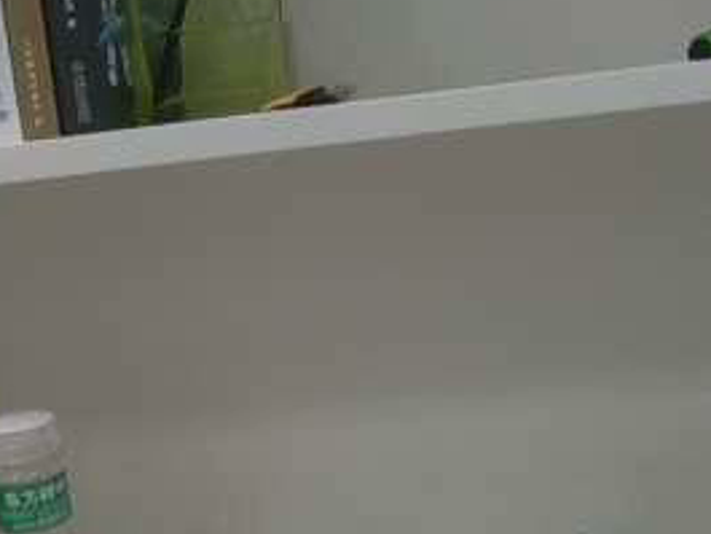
Question: Is the spot at column 226, row 234 less than 30 cm out from the lens?
Answer: No.

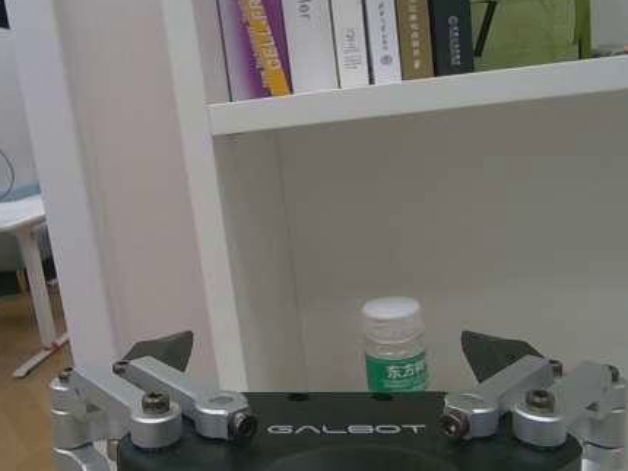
Question: Is the spot at column 130, row 156 less than 50 cm out from the lens?
Answer: No.

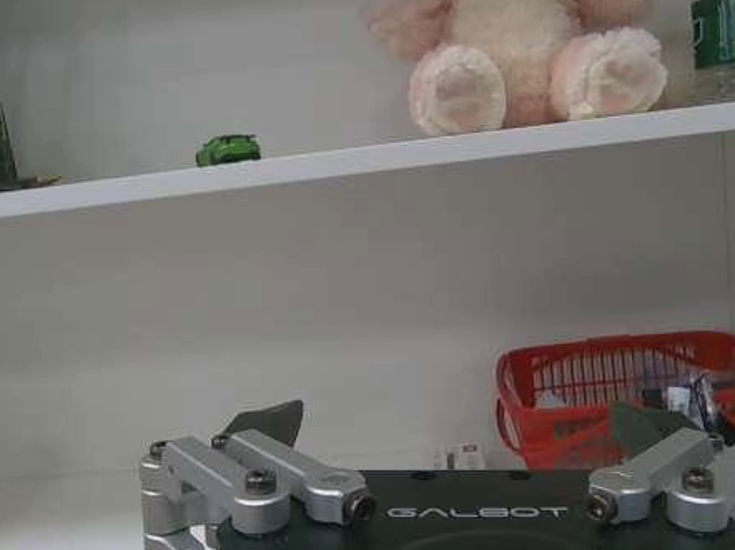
Question: Is the tiny green toy car at pixel column 230, row 150 less than 79 cm out from the lens?
Answer: Yes.

